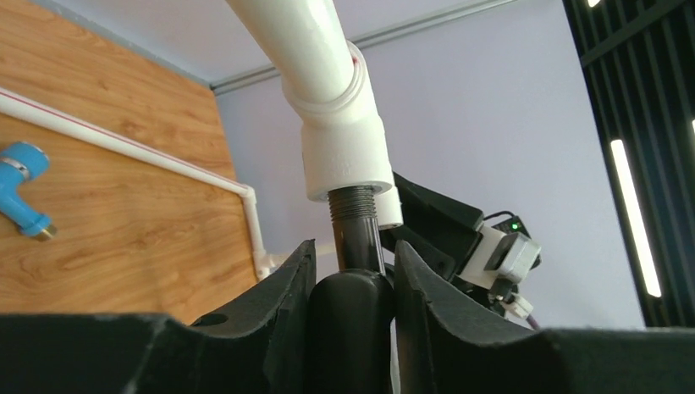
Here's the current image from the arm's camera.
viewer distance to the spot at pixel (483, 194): 95.8 centimetres
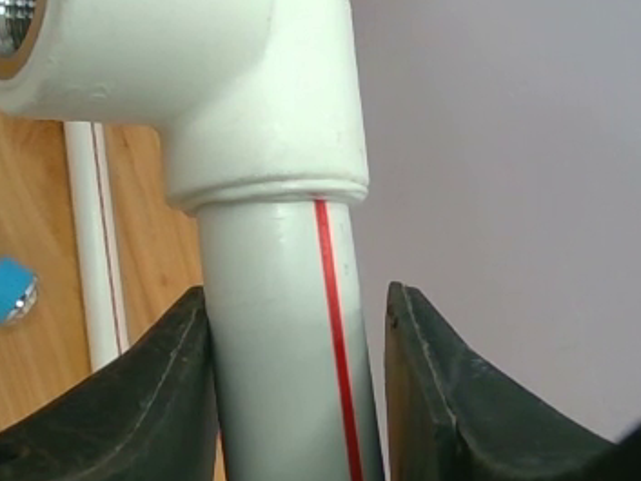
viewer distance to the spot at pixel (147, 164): 57.5 centimetres
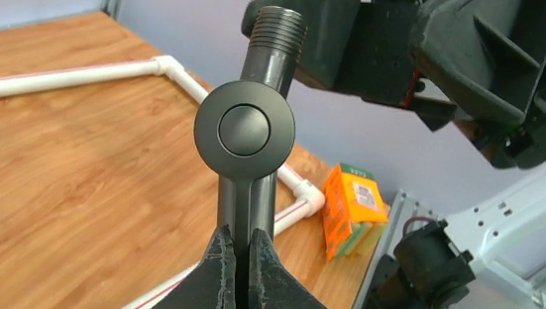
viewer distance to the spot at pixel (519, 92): 18.0 centimetres
